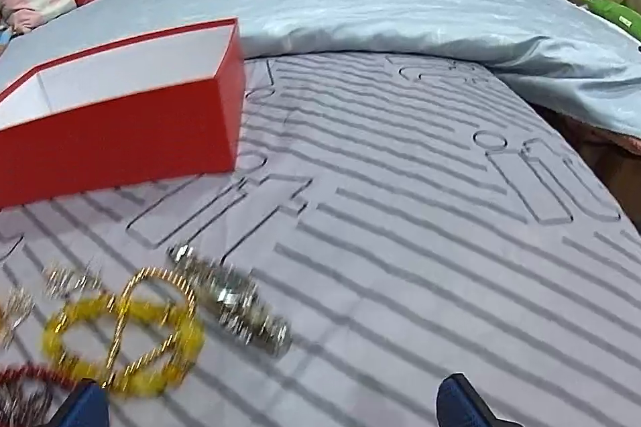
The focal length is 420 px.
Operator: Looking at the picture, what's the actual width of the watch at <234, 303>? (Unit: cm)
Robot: 2.5
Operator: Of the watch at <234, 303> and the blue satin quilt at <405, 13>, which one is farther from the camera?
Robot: blue satin quilt
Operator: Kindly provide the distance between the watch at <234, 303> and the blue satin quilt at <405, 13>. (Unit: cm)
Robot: 46.2
